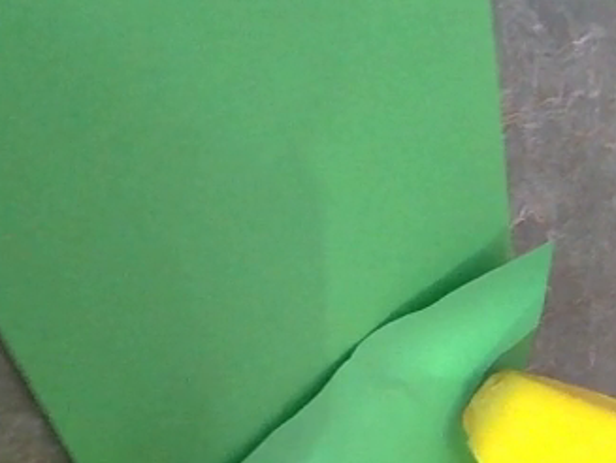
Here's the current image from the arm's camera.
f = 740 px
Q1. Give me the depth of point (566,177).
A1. About 178 millimeters.

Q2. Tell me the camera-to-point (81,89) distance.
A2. About 83 millimeters.

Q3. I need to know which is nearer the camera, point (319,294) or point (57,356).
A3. Point (57,356).

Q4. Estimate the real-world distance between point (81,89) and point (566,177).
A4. About 128 millimeters.

